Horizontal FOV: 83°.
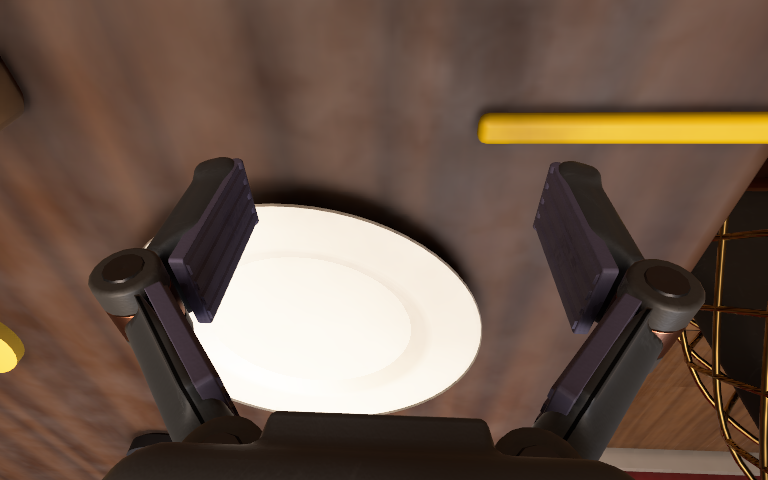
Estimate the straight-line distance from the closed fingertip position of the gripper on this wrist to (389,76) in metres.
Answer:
0.051

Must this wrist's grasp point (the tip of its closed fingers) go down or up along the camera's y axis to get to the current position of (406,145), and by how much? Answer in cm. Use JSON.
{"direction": "up", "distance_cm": 2.5}

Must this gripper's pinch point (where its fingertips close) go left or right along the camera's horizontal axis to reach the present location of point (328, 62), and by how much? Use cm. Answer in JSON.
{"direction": "left", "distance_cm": 2.3}

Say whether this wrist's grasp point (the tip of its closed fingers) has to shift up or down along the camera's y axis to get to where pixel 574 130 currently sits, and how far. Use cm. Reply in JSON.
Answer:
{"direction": "up", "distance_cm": 2.7}

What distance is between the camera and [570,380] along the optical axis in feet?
0.248

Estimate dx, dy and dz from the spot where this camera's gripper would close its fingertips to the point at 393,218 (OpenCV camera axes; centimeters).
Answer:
(0.1, 0.4, 6.9)

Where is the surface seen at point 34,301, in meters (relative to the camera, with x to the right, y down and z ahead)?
(-0.210, 0.037, 0.262)

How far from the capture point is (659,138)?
6.38 inches

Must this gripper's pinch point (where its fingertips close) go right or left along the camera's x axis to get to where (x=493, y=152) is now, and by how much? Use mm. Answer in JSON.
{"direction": "right", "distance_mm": 42}

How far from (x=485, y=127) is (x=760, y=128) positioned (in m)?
0.099

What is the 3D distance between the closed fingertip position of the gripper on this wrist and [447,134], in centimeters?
5.2

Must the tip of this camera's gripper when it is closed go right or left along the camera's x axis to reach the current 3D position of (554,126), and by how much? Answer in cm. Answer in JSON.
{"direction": "right", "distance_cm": 6.0}

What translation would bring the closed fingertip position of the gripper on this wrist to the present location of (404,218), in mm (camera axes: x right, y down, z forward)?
(7, 4, 69)

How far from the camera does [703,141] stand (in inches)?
6.40

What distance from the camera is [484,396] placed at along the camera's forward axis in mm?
317

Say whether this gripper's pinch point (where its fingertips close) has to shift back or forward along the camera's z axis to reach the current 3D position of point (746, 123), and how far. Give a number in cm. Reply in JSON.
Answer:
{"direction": "forward", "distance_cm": 2.1}

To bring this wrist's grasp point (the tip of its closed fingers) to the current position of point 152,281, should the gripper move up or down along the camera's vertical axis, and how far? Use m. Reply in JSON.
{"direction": "down", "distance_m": 0.023}

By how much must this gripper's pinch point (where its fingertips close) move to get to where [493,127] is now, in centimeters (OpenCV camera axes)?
(3.8, -2.8, 2.6)
